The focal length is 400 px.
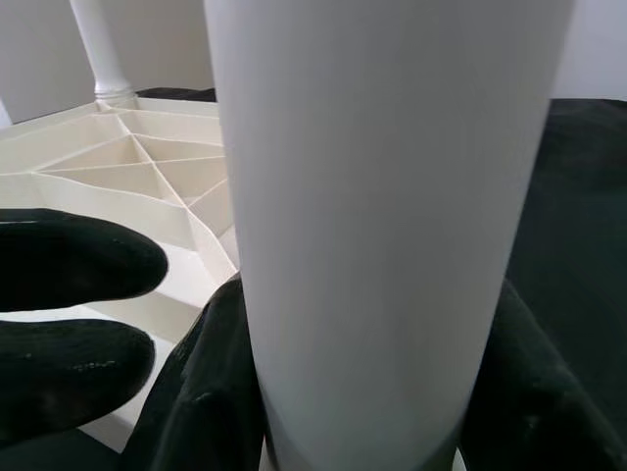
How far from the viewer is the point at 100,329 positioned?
0.314ft

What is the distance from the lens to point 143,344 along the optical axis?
0.097 metres

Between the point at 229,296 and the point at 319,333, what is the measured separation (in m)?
0.024

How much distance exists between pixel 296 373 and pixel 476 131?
1.59 inches

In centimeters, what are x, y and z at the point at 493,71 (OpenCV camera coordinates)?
(2.1, -1.9, 4.7)

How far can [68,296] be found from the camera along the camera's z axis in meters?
0.109

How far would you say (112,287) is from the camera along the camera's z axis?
0.359ft

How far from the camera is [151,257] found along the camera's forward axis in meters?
0.112

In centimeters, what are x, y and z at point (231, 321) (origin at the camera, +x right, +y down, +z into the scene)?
(-1.4, 1.5, 6.5)

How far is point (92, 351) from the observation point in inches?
3.51

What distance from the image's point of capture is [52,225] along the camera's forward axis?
3.99 inches

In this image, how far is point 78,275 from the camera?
10.6 cm

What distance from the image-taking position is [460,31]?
4.5cm

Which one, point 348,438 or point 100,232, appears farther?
point 100,232

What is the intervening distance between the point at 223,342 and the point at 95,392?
46 millimetres

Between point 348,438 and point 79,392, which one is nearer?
point 348,438

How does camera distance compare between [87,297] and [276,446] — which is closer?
[276,446]

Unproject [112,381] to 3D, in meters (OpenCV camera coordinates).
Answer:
(-0.045, 0.034, 0.088)

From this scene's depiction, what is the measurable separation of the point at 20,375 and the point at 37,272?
33mm

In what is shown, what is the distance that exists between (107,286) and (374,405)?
0.281 ft

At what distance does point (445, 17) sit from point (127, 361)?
92 millimetres
